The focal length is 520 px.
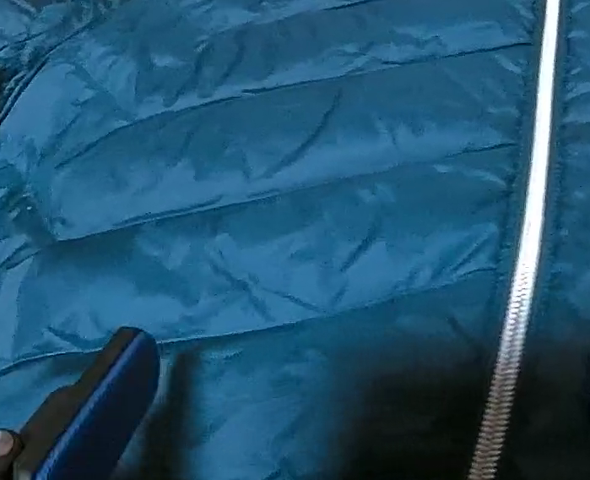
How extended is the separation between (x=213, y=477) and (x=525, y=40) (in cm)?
19.5

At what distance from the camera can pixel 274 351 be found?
0.134 m

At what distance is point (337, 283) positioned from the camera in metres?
0.142

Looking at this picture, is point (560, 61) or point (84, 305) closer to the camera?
point (84, 305)

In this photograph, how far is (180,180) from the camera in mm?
179

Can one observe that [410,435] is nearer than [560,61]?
Yes

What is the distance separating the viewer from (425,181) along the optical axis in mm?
157

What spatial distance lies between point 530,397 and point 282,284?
73 mm

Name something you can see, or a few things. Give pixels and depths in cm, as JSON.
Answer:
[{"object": "teal jacket", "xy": [358, 133], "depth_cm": 17.4}]

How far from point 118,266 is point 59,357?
0.117 ft

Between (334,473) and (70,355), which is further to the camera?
(70,355)

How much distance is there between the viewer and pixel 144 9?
0.808 feet

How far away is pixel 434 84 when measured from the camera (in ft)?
0.595

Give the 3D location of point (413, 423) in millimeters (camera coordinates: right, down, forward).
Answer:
(27, 45, 117)

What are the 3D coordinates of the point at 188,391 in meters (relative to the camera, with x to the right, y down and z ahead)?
(-0.029, 0.040, 0.132)

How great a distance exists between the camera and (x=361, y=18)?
0.210m

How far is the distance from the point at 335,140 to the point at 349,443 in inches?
3.96

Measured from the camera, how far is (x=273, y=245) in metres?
0.153
